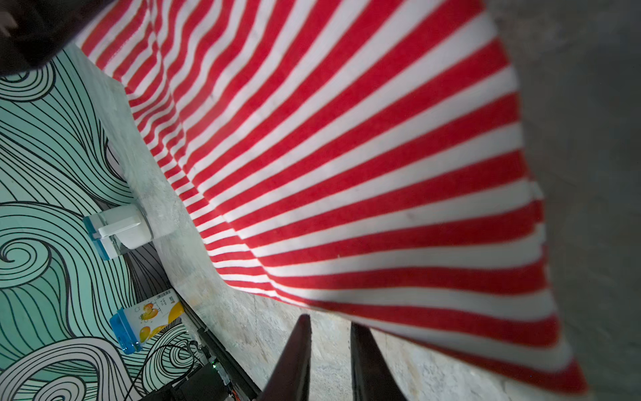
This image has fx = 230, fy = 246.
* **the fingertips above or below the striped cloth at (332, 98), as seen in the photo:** Below
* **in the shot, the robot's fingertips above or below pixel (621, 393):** Above
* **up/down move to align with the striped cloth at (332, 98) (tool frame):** Up: 3.2 inches
